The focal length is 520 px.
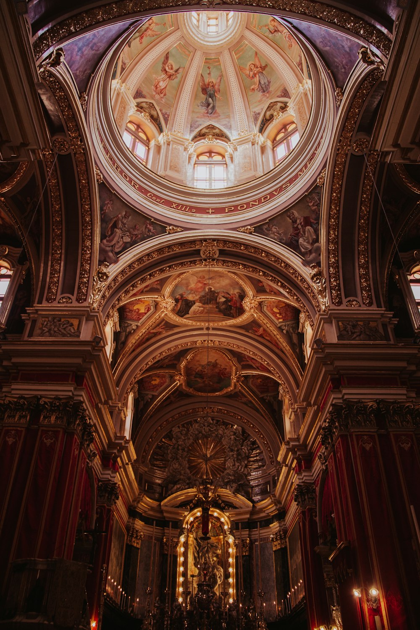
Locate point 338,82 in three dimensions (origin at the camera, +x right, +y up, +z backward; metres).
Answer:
(2.89, 5.23, -11.77)

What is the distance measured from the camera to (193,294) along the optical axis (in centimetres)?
1658

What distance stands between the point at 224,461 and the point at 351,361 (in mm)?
10909

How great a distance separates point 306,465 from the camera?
14.5 m

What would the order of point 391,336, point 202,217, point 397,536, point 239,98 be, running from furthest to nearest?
point 239,98 > point 202,217 > point 391,336 > point 397,536

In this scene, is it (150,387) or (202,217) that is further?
(150,387)

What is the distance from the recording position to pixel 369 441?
10.5 metres

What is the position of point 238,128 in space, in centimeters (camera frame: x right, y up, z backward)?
(95, 618, -1734)

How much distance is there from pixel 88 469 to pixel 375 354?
749 centimetres

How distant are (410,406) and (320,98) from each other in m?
8.03

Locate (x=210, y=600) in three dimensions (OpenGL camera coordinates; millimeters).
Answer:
(19, -8644, -15875)

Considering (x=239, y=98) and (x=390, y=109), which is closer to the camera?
(x=390, y=109)

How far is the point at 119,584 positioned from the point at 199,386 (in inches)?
296

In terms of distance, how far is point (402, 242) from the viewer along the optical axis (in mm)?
13836

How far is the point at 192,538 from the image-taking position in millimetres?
19266

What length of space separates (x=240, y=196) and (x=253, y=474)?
11154mm

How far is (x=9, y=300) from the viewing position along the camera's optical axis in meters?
13.3

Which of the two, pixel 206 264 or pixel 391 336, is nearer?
pixel 391 336

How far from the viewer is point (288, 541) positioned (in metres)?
17.6

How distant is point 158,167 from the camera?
16.3 metres

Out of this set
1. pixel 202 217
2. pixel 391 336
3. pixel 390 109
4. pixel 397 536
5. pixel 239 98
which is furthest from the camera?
pixel 239 98

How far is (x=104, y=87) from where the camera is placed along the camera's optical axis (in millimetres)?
13273

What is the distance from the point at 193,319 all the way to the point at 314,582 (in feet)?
27.6
